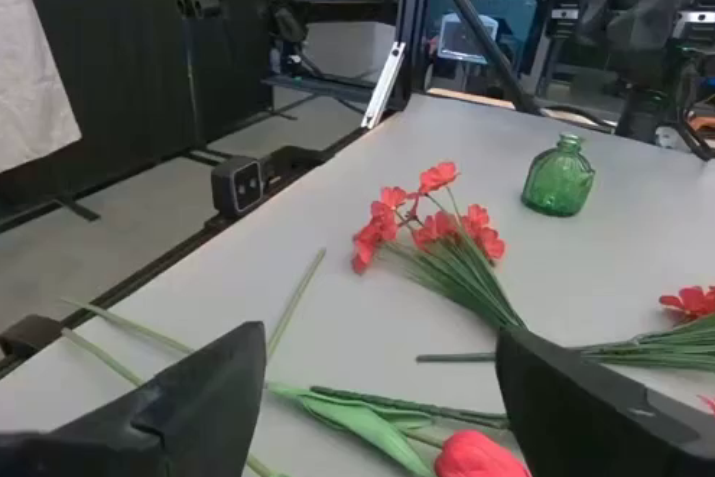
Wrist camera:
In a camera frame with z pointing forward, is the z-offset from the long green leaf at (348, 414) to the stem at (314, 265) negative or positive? positive
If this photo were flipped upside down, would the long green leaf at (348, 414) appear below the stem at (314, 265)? no
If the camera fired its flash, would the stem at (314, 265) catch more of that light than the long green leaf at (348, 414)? no
